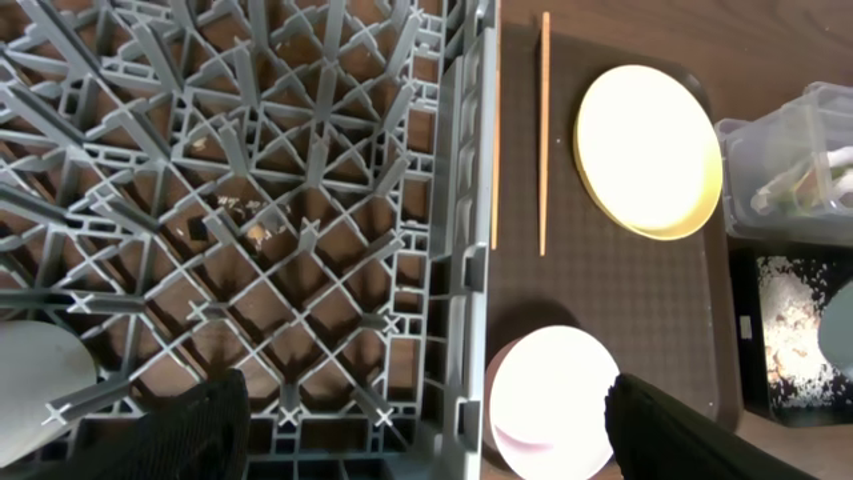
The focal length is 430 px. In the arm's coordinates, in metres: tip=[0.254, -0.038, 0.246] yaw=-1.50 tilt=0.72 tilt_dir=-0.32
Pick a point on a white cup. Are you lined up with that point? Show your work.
White cup: pixel (32, 387)
Spot straight below the gripper: (323, 346)
Error right in the picture ≈ -0.149 m
Error up in the picture ≈ -0.018 m
Picture right, in the arm's axes = (cos(yaw), sin(yaw)) = (cos(-1.50), sin(-1.50)) = (0.071, -0.997)
Picture up, in the arm's axes = (-sin(yaw), cos(yaw)) = (0.997, 0.071)
Move = error right × picture right + error up × picture up = -0.149 × (0.071, -0.997) + (-0.018) × (0.997, 0.071) = (-0.029, 0.147) m
Goal = tip + move = (0.254, -0.038) + (-0.029, 0.147) = (0.225, 0.109) m
Distance to move = √((-0.029)² + 0.147²) = 0.150 m
Lined up (within 0.02 m)? 0.150 ≥ 0.02, so no
